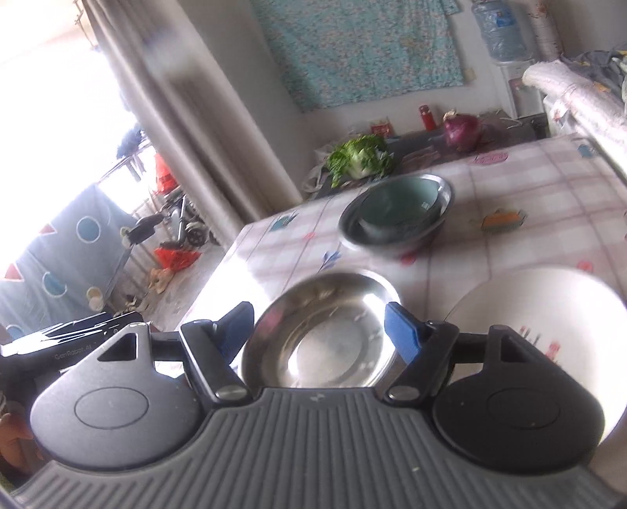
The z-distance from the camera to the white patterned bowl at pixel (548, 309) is 193 mm.
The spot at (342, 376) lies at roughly 273 mm from the camera.
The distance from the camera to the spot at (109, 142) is 2039 mm.
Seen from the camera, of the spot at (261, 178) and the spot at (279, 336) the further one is the spot at (261, 178).
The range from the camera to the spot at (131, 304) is 1904 mm.
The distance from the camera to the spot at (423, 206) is 387 mm.
